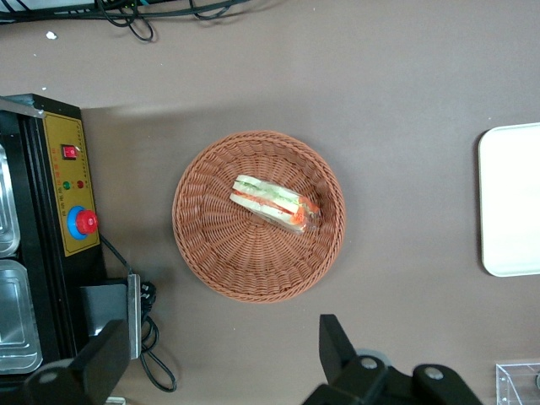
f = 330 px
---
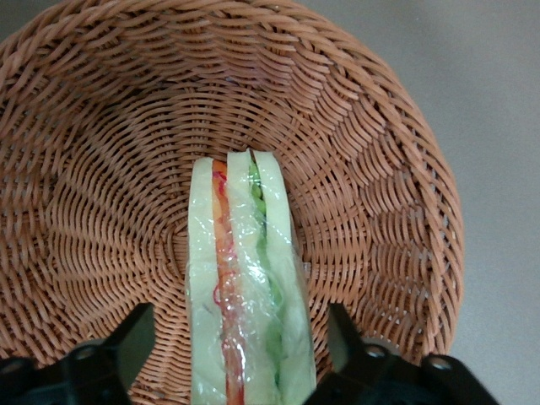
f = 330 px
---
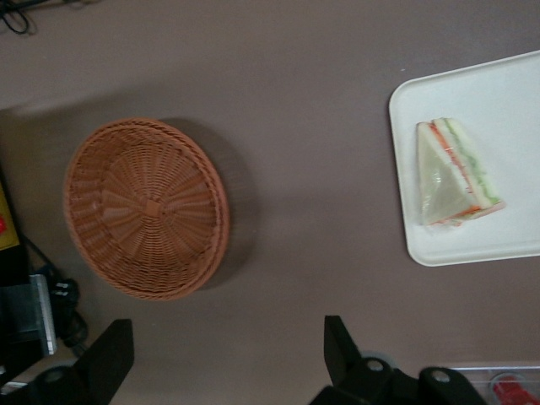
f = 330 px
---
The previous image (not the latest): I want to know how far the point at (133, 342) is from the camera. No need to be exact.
I'd estimate 0.13 meters.
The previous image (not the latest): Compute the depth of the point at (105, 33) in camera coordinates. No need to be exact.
About 0.17 meters.
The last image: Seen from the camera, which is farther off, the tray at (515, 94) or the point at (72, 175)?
The farther one is the point at (72, 175).
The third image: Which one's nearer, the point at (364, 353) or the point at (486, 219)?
That would be the point at (486, 219).
